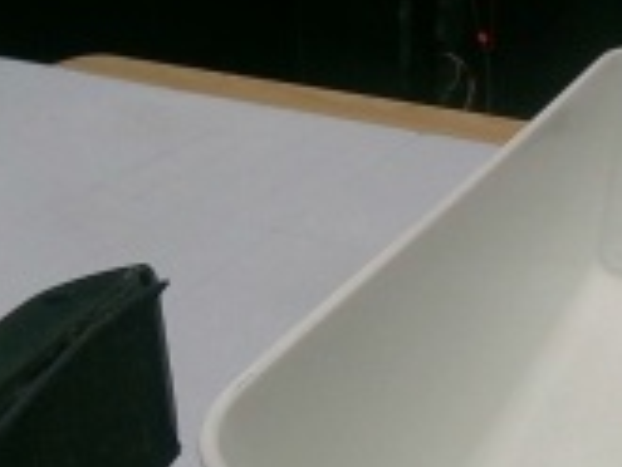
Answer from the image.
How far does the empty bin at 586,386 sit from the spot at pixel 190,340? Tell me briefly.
Approximately 0.154 m.
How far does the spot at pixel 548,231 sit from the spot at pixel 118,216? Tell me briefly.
Approximately 0.241 m.
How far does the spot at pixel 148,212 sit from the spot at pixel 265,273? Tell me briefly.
Approximately 0.095 m.
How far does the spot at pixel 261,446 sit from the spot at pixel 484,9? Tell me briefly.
Approximately 2.127 m.
